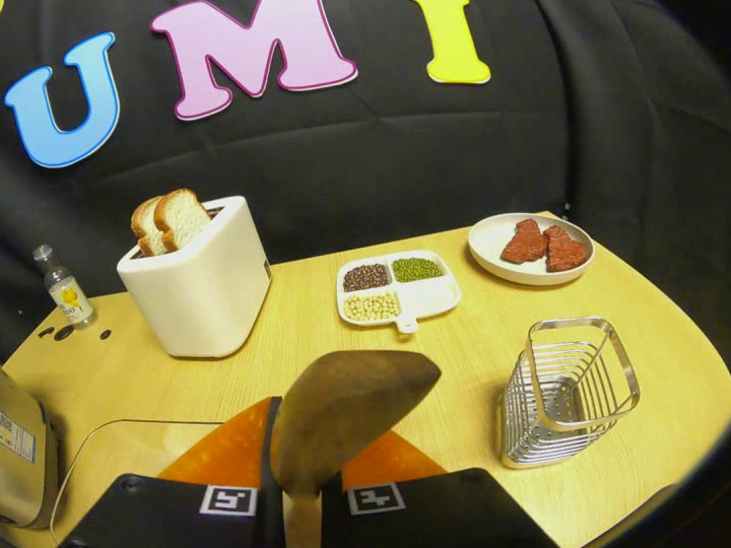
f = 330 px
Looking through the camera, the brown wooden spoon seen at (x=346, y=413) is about 68 millimeters away.
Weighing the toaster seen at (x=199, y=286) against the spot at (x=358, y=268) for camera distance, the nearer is the toaster seen at (x=199, y=286).
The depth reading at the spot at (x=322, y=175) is 597 millimeters.
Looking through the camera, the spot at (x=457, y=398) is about 280 millimeters away.
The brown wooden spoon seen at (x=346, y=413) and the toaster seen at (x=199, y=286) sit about 304 millimeters from each other.
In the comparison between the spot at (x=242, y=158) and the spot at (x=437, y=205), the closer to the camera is the spot at (x=242, y=158).
